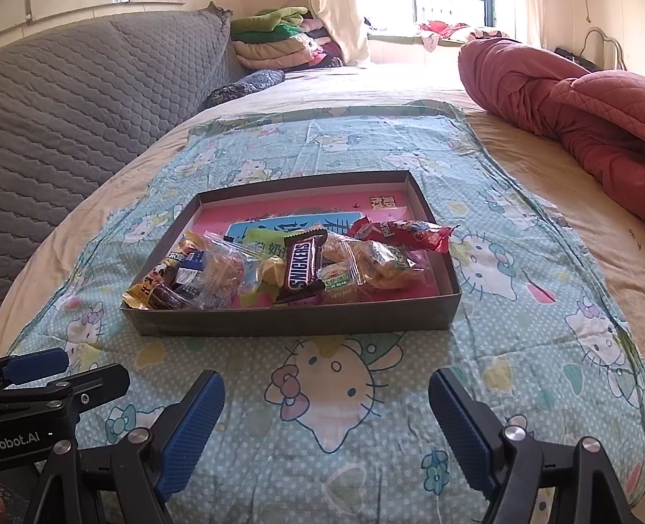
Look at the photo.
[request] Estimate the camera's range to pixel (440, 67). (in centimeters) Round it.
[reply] 219
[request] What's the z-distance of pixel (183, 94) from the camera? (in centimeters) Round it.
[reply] 100
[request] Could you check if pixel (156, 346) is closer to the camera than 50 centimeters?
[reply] Yes
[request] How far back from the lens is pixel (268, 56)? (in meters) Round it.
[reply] 1.53
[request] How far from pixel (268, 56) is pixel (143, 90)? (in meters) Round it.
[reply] 1.06
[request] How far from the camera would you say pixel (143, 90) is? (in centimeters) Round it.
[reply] 78
